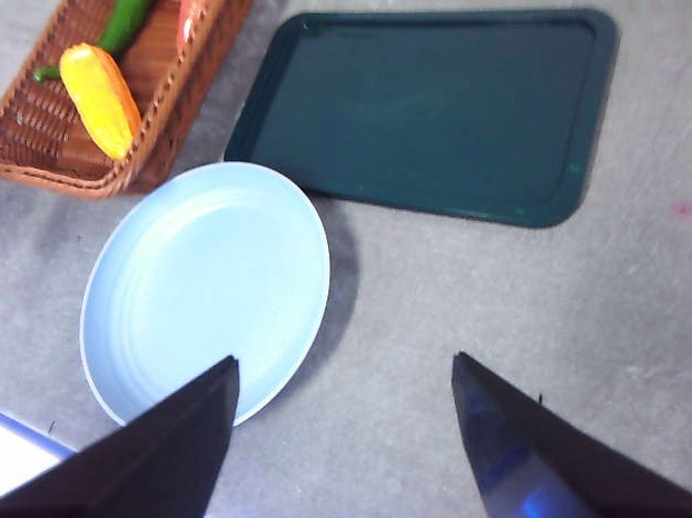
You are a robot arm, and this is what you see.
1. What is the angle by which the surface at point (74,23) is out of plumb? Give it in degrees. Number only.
19
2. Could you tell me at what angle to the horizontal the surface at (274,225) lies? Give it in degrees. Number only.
1
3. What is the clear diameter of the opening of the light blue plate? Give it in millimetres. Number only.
184
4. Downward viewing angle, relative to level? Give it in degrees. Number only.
61
